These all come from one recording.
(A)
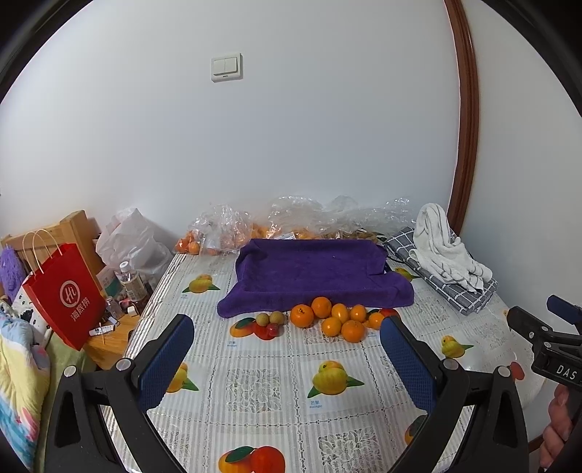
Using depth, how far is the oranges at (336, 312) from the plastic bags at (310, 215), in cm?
32.2 cm

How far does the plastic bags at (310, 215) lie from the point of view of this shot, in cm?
62.7 cm

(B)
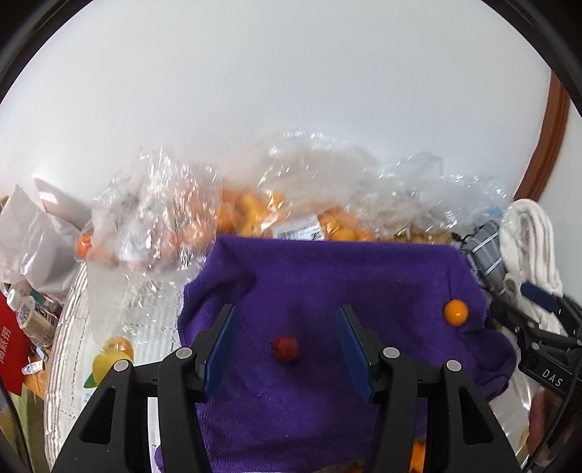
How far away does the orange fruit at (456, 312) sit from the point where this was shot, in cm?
20.1 cm

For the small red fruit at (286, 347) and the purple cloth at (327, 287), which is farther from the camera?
the purple cloth

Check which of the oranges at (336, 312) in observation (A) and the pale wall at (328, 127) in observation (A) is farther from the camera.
the pale wall

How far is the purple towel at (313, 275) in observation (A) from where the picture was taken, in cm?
51.1 cm

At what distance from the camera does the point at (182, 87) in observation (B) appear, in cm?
20.3 cm

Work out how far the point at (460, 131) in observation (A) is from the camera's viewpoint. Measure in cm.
52.9 cm

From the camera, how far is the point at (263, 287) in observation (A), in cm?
46.8 cm

